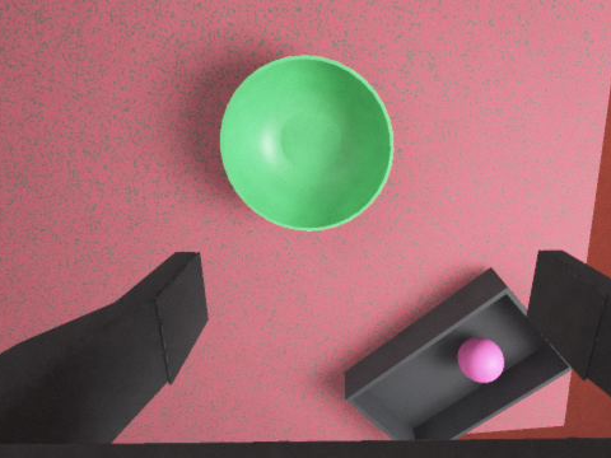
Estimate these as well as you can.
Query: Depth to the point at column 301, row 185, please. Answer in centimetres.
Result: Relative to the camera, the point at column 301, row 185 sits at a depth of 43.7 centimetres.
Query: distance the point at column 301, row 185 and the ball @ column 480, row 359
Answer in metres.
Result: The point at column 301, row 185 and the ball @ column 480, row 359 sit about 0.310 metres from each other.
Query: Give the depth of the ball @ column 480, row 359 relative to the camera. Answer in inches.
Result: The distance from the camera to the ball @ column 480, row 359 is 18.0 inches.
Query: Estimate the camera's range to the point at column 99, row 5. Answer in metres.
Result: Looking through the camera, the point at column 99, row 5 is about 0.398 metres away.
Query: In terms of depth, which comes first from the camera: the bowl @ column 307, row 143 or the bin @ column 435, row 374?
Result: Looking at the bowl @ column 307, row 143 and the bin @ column 435, row 374, what sits nearer the lens is the bowl.
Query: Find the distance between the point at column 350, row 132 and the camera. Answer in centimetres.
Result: Along the camera's viewing axis, the point at column 350, row 132 is 41.5 centimetres out.
